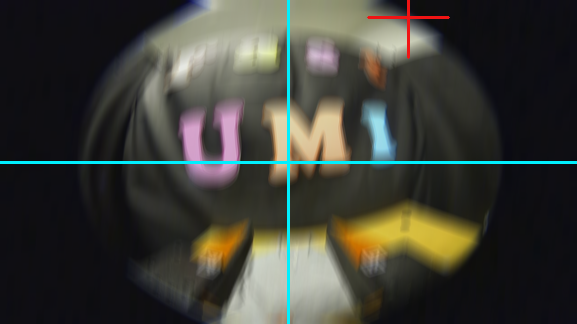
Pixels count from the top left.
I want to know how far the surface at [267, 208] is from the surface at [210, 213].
~25.9 cm
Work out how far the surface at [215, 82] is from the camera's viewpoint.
~49.2 cm
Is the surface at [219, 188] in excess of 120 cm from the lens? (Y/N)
N
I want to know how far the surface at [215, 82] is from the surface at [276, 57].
~33.5 cm
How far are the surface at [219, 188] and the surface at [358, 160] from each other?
~60.0 cm
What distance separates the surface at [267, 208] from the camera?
~58.4 cm
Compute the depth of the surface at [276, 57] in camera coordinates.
~53.4 cm
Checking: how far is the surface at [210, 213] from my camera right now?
~53.7 cm
